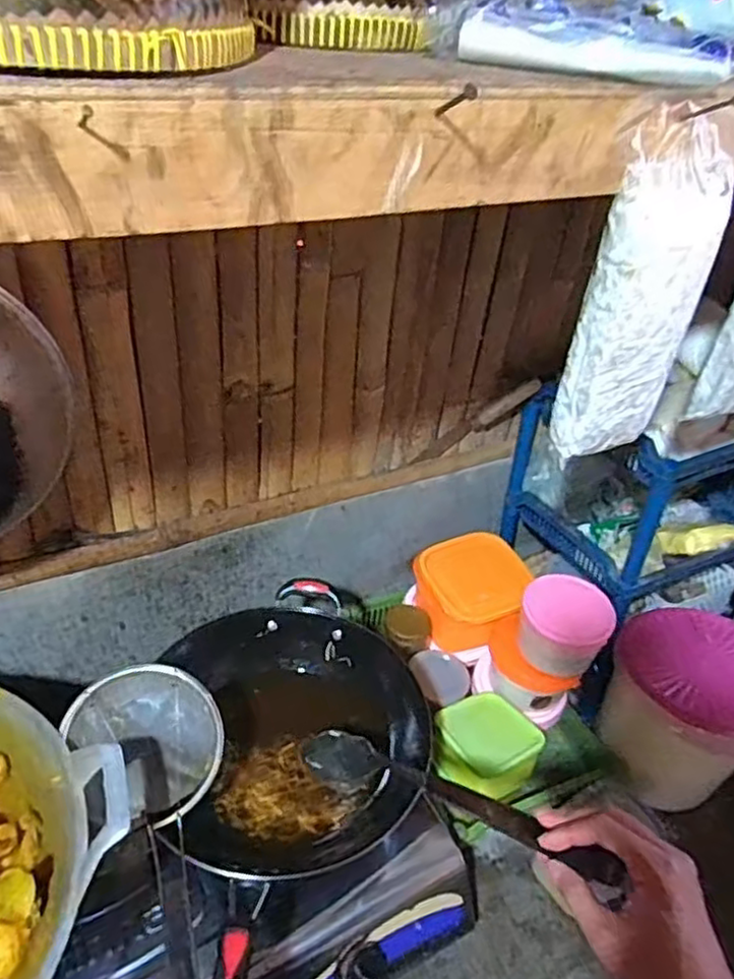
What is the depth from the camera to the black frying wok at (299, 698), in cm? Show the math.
Edge pixels: (283, 605), (283, 882)
True size across the view ≈ 30.9 cm
Apparent size = 882 - 605 = 277 px
Focal length ≈ 690 px
Distance = focal length * true size / apparent size = 690 * 30.9 / 277 = 77.0 cm
